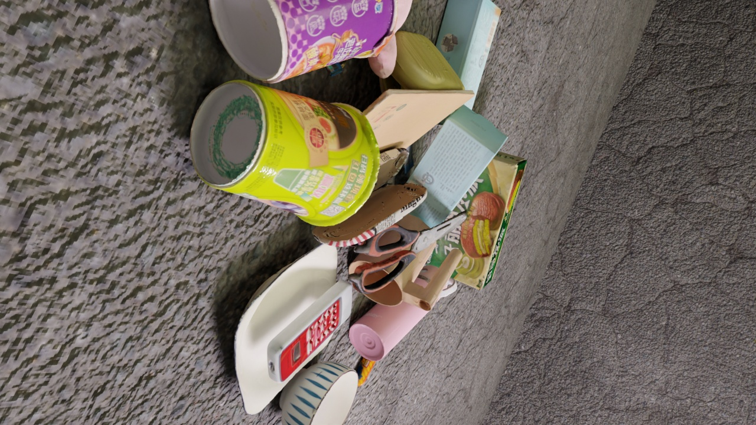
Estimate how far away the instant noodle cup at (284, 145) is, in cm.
43.3
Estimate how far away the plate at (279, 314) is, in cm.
59.0
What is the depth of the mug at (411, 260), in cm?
73.1
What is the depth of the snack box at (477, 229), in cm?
95.4
